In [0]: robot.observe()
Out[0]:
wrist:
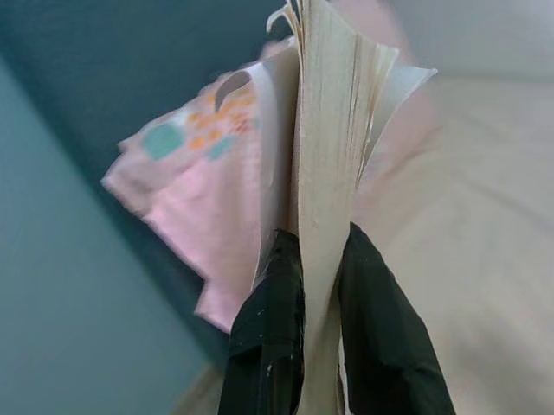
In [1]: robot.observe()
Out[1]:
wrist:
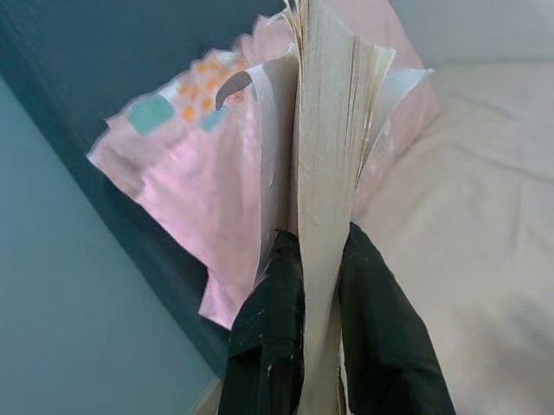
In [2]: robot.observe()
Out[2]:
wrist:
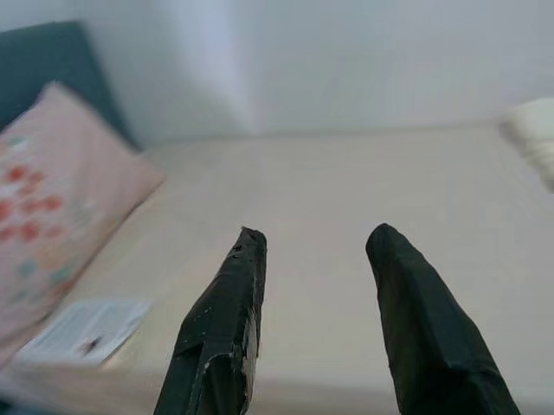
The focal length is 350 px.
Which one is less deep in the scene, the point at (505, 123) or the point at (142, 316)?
point at (142, 316)

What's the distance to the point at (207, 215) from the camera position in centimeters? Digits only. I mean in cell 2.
88.7

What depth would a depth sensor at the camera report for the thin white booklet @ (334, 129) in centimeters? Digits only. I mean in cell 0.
8.3

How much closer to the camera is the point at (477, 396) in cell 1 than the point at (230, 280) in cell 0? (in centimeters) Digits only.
13.9

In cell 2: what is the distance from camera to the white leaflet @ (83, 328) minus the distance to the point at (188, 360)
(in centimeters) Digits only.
62.8

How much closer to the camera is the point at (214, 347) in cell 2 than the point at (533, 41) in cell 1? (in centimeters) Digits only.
78.8

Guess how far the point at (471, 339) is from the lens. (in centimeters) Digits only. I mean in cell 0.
45.6

